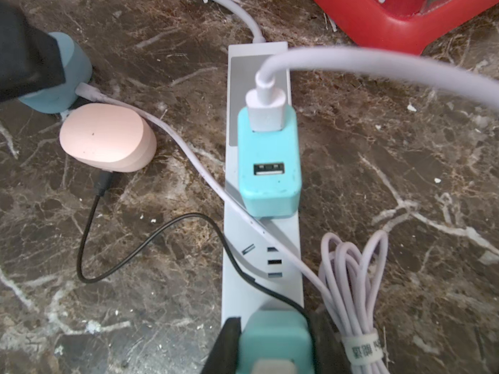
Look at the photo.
1. Which ways, and how much each, should the gripper shift so its fingertips land on the pink case at pixel column 105, row 140?
A) 11.4 cm right, 4.6 cm up and 9.3 cm forward
B) 11.4 cm right, 4.6 cm down and 9.3 cm forward
C) 11.4 cm left, 4.6 cm up and 9.3 cm forward
D) 11.4 cm left, 4.6 cm down and 9.3 cm forward
C
2. the depth at the teal charger at pixel column 272, row 351?
A) 66.2 cm
B) 32.8 cm
C) 8.1 cm
D) 16.3 cm
C
